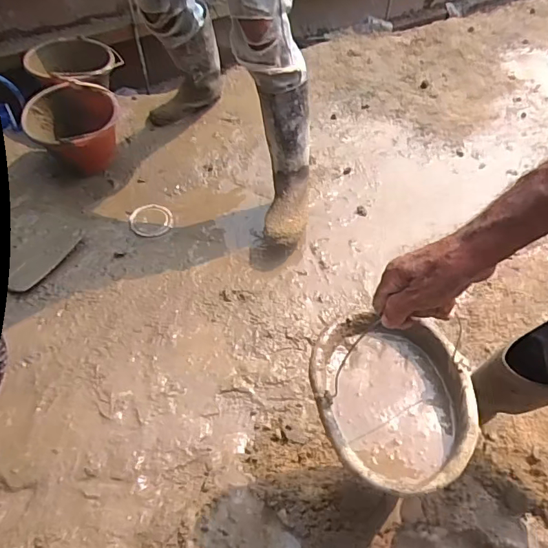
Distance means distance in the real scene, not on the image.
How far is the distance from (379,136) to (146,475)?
117.6 centimetres

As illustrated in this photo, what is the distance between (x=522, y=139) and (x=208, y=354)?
3.972 ft

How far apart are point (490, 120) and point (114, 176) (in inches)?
47.66

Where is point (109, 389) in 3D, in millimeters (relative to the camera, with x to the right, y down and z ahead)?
(-341, 241, 1002)

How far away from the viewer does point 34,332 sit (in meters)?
1.070

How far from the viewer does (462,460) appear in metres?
0.562

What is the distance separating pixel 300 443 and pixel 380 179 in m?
0.827

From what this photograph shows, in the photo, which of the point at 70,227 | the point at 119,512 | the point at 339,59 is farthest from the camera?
the point at 339,59

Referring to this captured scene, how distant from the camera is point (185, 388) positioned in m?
1.012

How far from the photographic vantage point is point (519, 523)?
0.719m

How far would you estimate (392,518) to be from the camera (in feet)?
2.305

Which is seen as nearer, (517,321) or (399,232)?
(517,321)

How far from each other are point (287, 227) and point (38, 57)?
3.070 ft

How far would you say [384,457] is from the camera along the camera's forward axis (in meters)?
0.599

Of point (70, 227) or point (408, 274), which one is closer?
point (408, 274)

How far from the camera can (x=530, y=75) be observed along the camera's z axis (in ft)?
5.961

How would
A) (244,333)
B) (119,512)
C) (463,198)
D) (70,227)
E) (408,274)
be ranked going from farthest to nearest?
1. (463,198)
2. (70,227)
3. (244,333)
4. (119,512)
5. (408,274)

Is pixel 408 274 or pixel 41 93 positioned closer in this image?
pixel 408 274

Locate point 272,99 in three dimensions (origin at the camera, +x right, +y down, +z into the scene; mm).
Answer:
(-4, -384, 1063)

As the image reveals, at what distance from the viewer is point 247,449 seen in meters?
0.935

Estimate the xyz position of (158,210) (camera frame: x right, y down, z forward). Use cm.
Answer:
(-31.2, -17.1, 130.7)

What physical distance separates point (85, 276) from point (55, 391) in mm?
291

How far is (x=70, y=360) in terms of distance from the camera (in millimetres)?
1038
